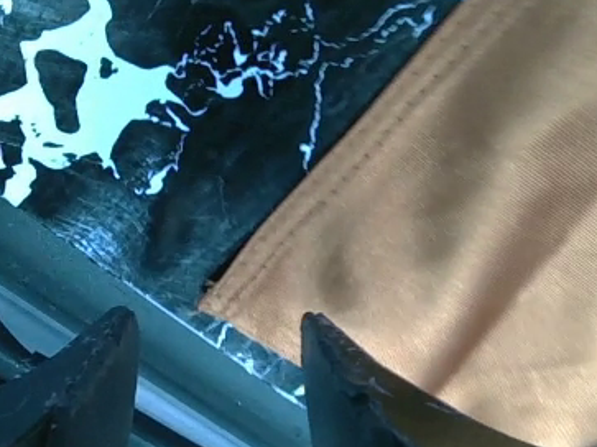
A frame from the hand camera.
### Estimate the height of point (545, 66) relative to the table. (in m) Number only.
0.000

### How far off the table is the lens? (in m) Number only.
0.123

